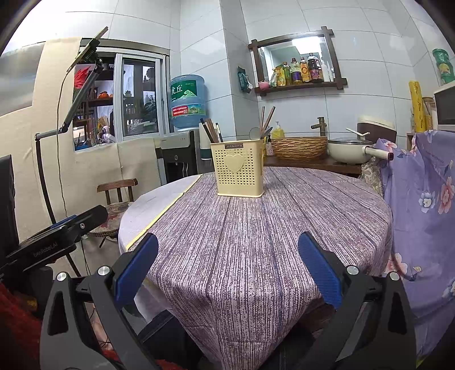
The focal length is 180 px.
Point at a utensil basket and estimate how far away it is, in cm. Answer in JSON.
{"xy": [237, 161], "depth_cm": 46.3}
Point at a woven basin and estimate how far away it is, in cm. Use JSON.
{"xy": [286, 148], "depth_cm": 96.9}
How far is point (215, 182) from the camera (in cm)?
67.5
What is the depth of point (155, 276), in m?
0.20
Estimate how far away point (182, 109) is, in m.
1.07
